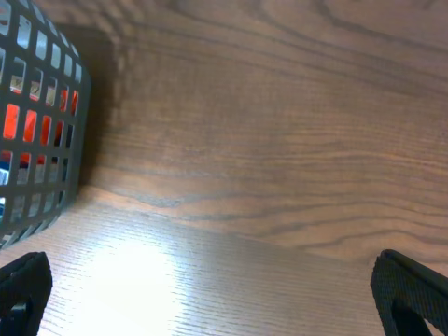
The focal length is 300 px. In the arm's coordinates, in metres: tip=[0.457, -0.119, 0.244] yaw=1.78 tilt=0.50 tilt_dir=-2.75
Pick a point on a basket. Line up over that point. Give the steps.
Basket: at (5, 83)
Where the gripper would land: (235, 212)
Error right in the picture: about -0.161 m
Error up in the picture: about 0.102 m
Picture right, in the arm's axes = (cos(yaw), sin(yaw)) = (cos(1.78), sin(1.78)) = (-0.208, 0.978)
Picture up, in the arm's axes = (-sin(yaw), cos(yaw)) = (-0.978, -0.208)
Move = error right * picture right + error up * picture up = -0.161 * (-0.208, 0.978) + 0.102 * (-0.978, -0.208) = (-0.066, -0.179) m
Target = tip + move = (0.457, -0.119) + (-0.066, -0.179) = (0.391, -0.298) m
Distance to move = sqrt((-0.066)^2 + (-0.179)^2) = 0.191 m
Lined up before moving (within 0.02 m)? 0.191 >= 0.02, so no
